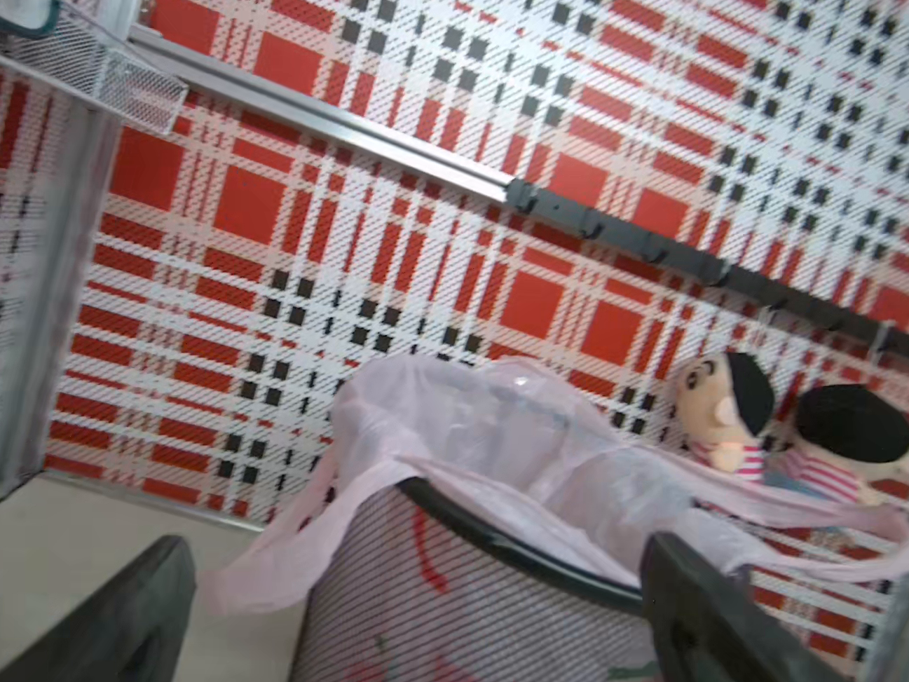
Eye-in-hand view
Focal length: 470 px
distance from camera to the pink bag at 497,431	39.6 centimeters.
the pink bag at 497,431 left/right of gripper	Right.
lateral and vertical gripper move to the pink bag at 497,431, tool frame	7.0 centimeters to the right; 18.9 centimeters down.
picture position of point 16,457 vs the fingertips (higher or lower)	Higher.
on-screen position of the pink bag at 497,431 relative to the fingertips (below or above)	Above.
